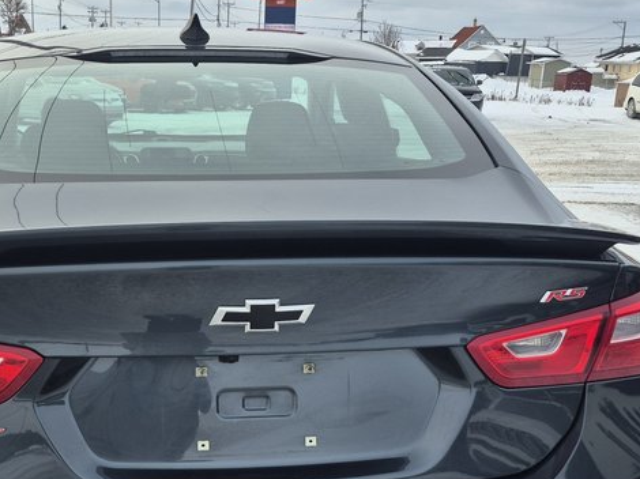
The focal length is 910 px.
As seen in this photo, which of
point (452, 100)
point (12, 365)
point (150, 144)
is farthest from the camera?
point (452, 100)

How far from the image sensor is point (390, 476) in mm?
1698

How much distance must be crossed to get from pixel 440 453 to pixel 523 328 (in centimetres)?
29

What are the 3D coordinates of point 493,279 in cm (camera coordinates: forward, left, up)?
(177, -32, -8)

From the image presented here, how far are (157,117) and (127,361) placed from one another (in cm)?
108

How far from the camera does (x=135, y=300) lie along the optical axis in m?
1.60

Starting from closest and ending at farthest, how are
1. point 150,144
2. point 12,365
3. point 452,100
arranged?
point 12,365
point 150,144
point 452,100

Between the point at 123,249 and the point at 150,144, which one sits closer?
the point at 123,249

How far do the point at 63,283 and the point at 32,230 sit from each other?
0.13 meters

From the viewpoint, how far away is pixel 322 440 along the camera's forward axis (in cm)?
168

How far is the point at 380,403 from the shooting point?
1.70 metres

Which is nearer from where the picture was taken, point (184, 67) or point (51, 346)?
point (51, 346)

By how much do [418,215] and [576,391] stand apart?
465mm

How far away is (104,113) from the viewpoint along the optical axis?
2.49 m

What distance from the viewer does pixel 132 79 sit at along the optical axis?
105 inches

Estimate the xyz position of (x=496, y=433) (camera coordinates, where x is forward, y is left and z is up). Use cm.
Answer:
(176, -34, -37)

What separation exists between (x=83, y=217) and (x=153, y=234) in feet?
0.79

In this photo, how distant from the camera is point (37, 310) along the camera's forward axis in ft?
5.15

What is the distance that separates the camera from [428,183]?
7.36 ft

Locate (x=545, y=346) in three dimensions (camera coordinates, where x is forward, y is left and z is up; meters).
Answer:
(1.81, -0.43, -0.21)

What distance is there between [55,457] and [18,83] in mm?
1417

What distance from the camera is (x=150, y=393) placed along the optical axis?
1.61m
